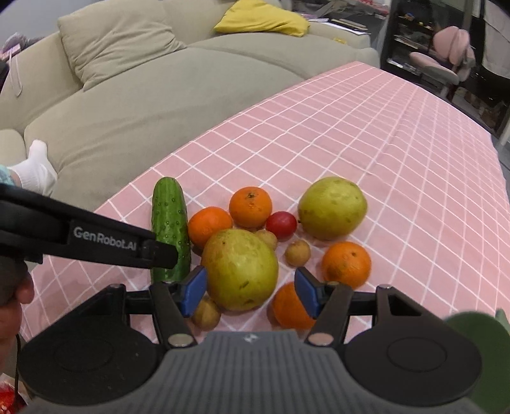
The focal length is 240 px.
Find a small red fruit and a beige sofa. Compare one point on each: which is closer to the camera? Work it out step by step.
Small red fruit: at (281, 225), depth ≈ 23.2 cm
Beige sofa: at (134, 96), depth ≈ 46.0 cm
Comparison: 23.2 < 46.0
Answer: small red fruit
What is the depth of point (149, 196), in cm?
28.3
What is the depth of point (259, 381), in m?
0.042
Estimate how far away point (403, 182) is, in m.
0.304
